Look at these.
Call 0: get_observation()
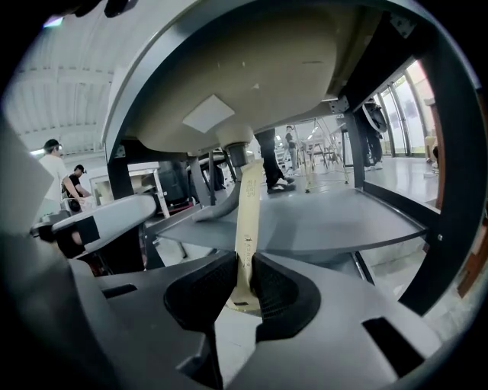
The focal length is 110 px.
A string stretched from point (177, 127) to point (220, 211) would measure 21.6 centimeters.
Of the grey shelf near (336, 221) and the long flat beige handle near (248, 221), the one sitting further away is the grey shelf.
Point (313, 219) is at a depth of 19.7 centimeters.
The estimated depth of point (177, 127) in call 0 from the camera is 18.5 centimeters.
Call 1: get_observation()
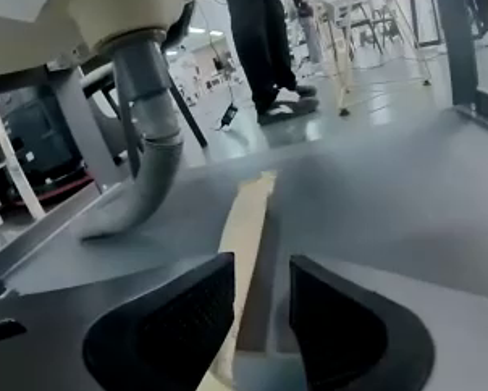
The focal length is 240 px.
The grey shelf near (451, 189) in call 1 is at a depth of 15.1 centimeters.
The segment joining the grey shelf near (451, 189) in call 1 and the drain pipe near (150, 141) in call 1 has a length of 23.7 centimeters.
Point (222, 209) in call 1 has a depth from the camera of 26.1 centimeters.
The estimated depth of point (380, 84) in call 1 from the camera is 94.9 centimeters.
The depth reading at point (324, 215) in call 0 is 19.9 centimeters.
